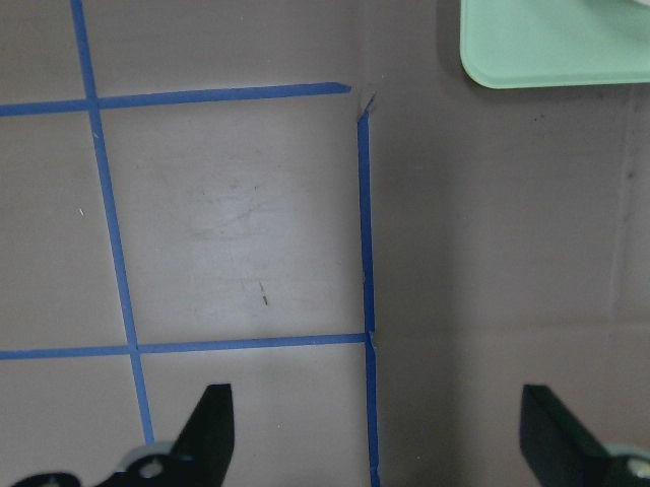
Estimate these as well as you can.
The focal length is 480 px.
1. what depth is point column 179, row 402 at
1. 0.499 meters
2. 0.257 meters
1
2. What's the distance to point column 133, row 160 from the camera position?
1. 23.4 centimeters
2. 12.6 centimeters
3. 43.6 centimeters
3
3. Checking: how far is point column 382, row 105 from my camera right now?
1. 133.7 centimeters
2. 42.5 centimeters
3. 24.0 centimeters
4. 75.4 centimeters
2
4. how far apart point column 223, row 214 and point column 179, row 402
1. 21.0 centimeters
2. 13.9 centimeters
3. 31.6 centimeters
1
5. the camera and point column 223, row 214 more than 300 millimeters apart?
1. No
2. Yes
2
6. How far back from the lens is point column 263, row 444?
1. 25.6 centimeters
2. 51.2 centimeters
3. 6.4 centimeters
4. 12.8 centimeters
2
